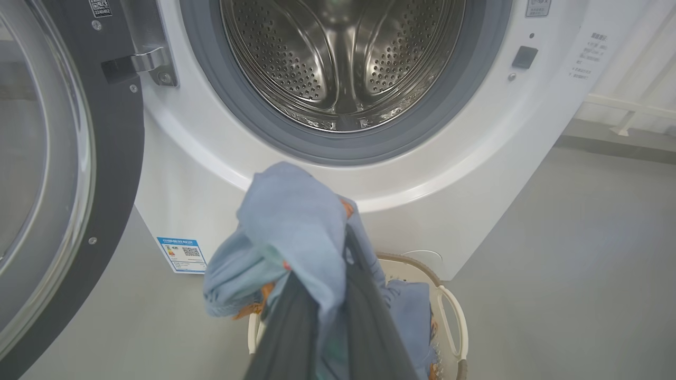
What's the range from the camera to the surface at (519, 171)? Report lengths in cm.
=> About 36.4 cm.
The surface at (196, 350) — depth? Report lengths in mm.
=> 412 mm.
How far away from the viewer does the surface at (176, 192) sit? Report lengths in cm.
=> It's roughly 35.9 cm from the lens.
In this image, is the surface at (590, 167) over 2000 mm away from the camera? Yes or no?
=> no
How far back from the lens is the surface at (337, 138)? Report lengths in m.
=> Depth: 0.363 m.
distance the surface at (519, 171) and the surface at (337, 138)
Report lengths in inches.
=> ~10.2 in
